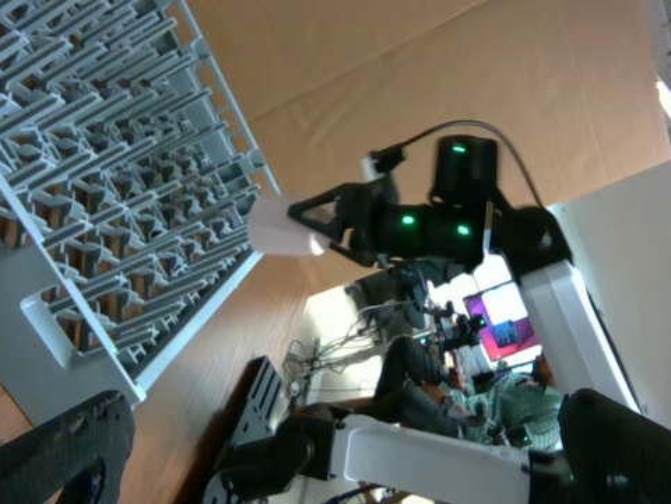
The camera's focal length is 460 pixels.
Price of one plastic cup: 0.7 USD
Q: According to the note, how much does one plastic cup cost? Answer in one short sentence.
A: One plastic cup costs 0.7 USD.
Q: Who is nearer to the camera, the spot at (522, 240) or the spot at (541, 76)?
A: The spot at (522, 240)
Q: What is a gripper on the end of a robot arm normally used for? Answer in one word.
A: Grasping
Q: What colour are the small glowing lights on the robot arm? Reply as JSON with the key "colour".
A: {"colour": "green"}
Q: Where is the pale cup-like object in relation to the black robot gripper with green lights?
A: It is held at the tip of the gripper's fingers.
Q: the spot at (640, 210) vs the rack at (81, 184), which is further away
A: The spot at (640, 210)
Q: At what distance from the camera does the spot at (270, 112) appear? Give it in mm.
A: Roughly 920 mm
